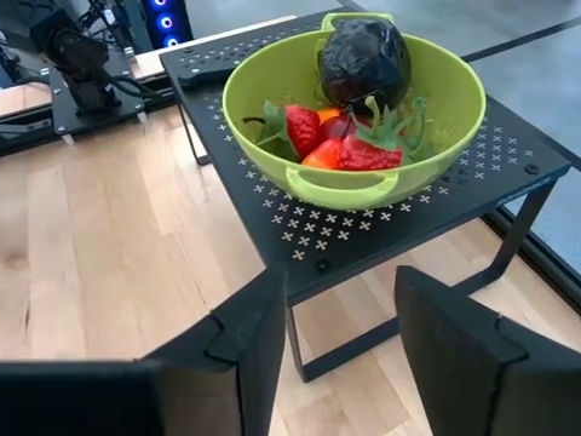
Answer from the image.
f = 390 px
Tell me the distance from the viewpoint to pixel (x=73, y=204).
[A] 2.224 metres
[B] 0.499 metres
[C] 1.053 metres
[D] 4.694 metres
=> [B]
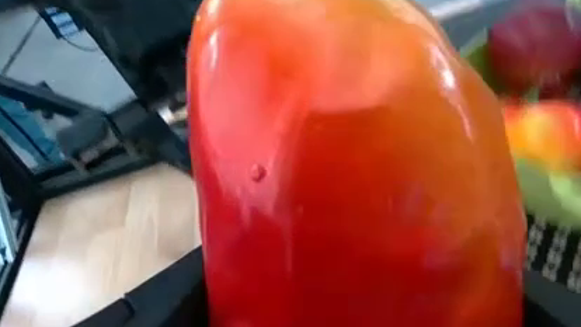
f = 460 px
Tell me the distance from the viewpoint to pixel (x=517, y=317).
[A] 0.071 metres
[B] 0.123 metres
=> [A]
